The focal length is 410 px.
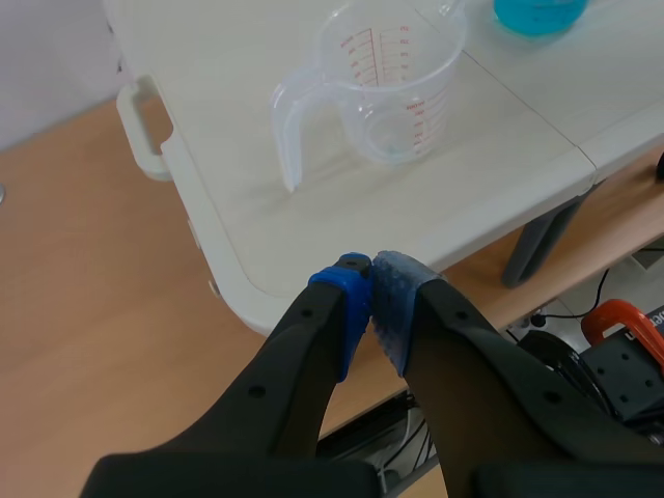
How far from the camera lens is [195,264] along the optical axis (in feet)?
1.84

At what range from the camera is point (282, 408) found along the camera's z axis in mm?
66

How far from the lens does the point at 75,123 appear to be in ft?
2.40

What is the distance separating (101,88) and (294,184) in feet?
2.10

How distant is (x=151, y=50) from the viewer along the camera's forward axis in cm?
41.9

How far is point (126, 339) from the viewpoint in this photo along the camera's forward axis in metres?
0.53

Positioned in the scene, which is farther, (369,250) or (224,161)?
(224,161)

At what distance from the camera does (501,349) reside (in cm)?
7.6

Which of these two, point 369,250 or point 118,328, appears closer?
point 369,250

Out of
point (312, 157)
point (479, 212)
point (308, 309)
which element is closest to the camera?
point (308, 309)

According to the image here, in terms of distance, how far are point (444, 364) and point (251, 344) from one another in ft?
1.44

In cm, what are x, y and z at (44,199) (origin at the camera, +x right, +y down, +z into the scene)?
(-47.5, -9.3, 65.7)

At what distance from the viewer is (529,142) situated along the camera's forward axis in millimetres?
299

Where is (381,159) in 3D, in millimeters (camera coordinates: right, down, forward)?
(34, -74, 309)

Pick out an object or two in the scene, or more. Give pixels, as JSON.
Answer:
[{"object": "empty beaker", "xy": [389, 87]}]

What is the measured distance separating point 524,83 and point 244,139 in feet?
0.77

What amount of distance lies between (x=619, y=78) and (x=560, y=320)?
919 millimetres

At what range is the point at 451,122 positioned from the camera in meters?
0.32
